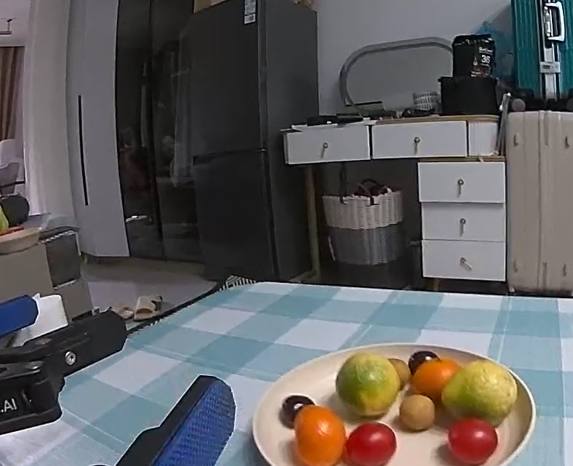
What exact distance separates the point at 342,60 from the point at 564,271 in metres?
1.722

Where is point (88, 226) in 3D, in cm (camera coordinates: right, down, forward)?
(-165.9, -7.4, 343.5)

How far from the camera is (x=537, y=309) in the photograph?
0.505 m

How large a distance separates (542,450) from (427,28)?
242.5cm

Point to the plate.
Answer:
(509, 451)

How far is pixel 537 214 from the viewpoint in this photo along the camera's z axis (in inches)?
62.30

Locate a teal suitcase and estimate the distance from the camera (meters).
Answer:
(544,27), 1.545 meters

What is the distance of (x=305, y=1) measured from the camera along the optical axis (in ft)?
8.321

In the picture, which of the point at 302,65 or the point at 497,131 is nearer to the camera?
the point at 497,131

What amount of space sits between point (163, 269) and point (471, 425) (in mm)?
2809

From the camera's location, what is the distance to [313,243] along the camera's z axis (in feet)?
7.797

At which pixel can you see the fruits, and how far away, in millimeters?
(418,414), 309 millimeters

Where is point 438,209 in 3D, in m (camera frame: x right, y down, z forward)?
(0.652, -0.107, 1.846)

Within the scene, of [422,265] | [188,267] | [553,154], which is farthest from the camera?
[188,267]

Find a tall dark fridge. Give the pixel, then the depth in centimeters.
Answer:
(251, 136), 226.3 centimeters

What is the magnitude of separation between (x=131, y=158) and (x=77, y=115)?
2.623ft

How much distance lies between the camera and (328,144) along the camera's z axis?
6.803ft

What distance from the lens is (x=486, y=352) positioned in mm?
422

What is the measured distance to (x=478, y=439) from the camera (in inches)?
10.14

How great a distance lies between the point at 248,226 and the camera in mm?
2396

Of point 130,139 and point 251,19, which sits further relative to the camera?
point 130,139

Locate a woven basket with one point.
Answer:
(364, 216)
